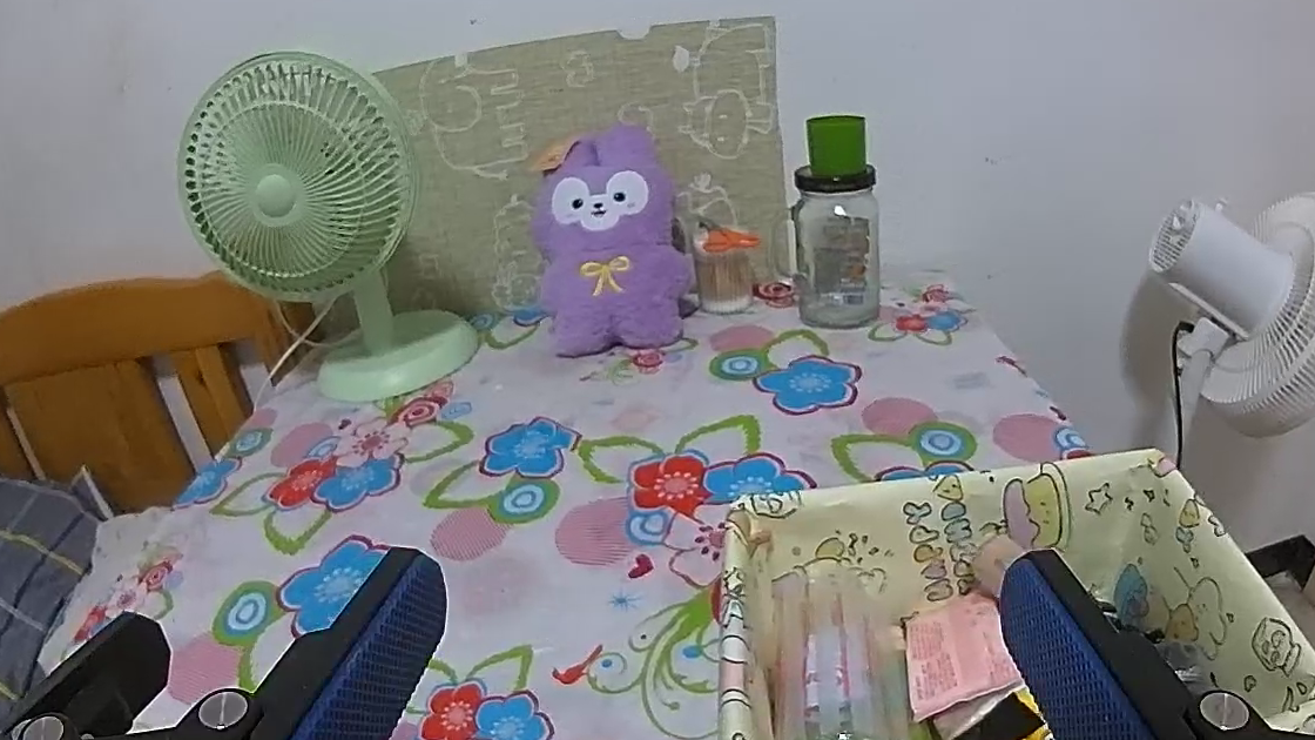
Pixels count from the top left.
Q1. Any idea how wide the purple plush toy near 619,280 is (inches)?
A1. Approximately 5.0 inches.

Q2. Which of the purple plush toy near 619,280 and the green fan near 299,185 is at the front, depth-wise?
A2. The green fan.

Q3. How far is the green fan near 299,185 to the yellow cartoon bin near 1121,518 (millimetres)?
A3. Approximately 586 millimetres.

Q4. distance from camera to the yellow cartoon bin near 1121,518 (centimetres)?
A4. Approximately 28.9 centimetres.

